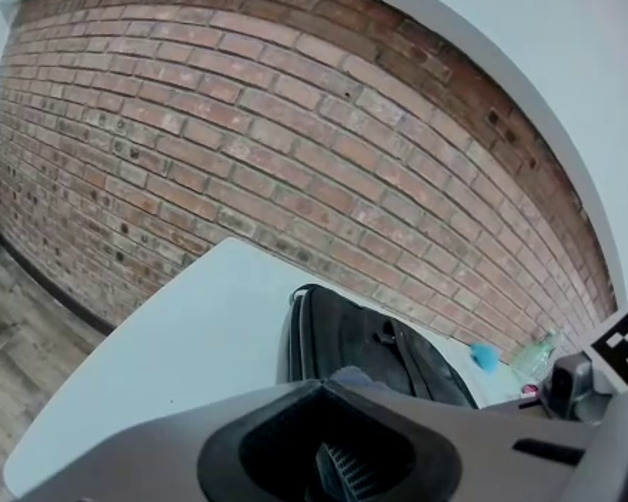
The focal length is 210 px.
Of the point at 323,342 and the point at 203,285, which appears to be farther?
the point at 203,285

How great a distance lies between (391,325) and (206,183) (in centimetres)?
53.9

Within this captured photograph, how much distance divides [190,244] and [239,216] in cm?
17.9

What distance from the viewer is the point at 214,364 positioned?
23.6 cm

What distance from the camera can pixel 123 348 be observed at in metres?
0.187

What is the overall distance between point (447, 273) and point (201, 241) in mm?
723

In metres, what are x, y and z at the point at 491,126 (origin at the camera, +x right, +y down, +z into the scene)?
(0.464, -0.347, 0.444)

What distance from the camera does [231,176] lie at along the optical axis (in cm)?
51.8

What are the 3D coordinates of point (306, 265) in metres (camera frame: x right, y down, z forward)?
(-0.022, 0.041, 0.590)

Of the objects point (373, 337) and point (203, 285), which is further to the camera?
point (203, 285)

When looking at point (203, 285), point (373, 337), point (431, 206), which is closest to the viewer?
point (373, 337)

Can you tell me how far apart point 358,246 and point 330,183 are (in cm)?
17.7

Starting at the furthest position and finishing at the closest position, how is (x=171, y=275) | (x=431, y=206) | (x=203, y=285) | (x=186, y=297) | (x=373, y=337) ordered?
(x=171, y=275) > (x=431, y=206) > (x=203, y=285) > (x=186, y=297) > (x=373, y=337)

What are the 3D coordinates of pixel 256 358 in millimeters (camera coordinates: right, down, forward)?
(-82, 151, 274)

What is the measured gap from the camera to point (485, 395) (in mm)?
430

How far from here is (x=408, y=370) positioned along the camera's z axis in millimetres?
217

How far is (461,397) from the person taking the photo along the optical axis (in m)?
0.226

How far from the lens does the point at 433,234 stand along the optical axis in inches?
21.55

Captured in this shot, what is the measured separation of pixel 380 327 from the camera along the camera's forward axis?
27.5cm

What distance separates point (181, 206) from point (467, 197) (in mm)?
775

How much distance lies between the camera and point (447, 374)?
0.274 metres

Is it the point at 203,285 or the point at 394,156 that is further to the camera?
the point at 394,156

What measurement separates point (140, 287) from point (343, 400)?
84.8cm
